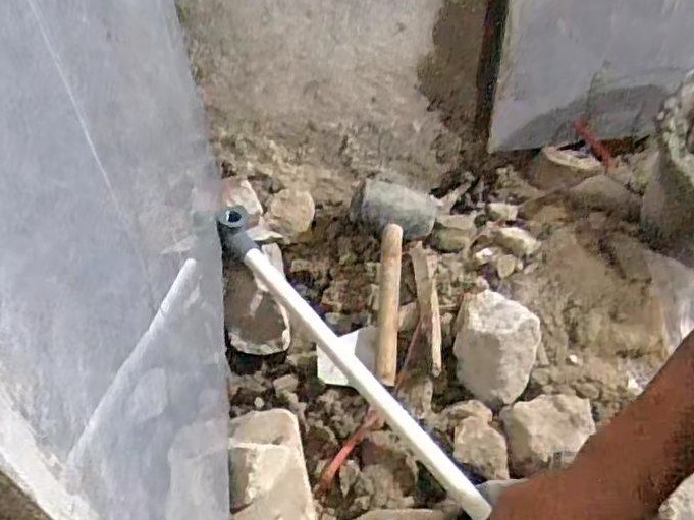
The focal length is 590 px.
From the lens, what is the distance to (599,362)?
0.676 m

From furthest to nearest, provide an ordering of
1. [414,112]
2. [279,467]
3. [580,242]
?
[414,112]
[580,242]
[279,467]

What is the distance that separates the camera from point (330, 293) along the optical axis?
0.819 m

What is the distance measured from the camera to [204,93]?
0.762 m

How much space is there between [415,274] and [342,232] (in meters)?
0.150

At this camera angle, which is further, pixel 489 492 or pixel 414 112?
pixel 414 112

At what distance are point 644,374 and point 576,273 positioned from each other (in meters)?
0.145

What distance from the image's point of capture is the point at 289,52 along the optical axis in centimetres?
73.8

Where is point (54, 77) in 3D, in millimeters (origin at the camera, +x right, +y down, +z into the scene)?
(-121, -76, 255)

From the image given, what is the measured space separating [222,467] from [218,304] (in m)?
0.252

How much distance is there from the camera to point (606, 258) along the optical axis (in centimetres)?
73.0

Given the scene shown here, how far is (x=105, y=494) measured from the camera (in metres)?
0.239

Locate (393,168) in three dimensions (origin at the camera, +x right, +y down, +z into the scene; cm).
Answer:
(7.2, -13.9, 89.1)

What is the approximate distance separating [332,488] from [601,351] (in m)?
0.348

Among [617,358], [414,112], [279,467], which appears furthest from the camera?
[414,112]

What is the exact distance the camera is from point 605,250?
2.419 ft

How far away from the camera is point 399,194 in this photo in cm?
80.6

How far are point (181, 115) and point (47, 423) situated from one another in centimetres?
62.4

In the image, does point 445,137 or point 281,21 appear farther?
point 445,137

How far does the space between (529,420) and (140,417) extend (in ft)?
1.415

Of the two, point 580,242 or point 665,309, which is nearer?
point 665,309

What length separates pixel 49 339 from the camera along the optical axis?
0.698ft

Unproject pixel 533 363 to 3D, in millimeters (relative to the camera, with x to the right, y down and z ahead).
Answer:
(219, 122, 672)
